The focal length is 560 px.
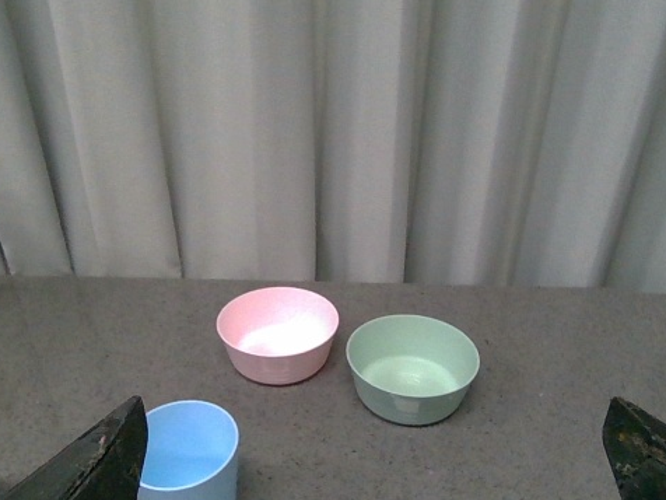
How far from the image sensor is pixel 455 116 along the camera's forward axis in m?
0.65

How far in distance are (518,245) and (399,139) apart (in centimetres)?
23.5

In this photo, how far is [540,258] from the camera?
2.414ft

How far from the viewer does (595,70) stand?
2.025 feet

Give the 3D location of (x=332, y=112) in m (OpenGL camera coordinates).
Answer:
(-0.001, 0.155, -0.645)

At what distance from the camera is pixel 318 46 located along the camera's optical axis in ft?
2.01

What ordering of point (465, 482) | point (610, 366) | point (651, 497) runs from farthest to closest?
point (610, 366) → point (465, 482) → point (651, 497)

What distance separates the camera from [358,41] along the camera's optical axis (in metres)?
0.59

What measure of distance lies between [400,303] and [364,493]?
285mm

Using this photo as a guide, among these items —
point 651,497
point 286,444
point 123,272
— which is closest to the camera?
point 651,497

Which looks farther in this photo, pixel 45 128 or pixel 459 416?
pixel 45 128

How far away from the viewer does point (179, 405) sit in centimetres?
38.8

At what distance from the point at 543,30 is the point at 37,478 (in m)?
0.65

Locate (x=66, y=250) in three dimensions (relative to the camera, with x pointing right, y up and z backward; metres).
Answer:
(-0.348, 0.000, -0.717)

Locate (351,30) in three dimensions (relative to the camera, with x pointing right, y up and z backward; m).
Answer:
(0.019, 0.227, -0.593)

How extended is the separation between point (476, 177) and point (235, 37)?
310 mm

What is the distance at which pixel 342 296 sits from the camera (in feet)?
2.24

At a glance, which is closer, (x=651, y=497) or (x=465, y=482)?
(x=651, y=497)

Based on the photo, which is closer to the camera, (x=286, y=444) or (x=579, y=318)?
(x=286, y=444)

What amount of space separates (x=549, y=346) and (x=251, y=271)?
0.36 m

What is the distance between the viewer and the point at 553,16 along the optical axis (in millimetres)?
607

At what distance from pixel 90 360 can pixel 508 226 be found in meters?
0.52

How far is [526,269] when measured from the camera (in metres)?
0.75
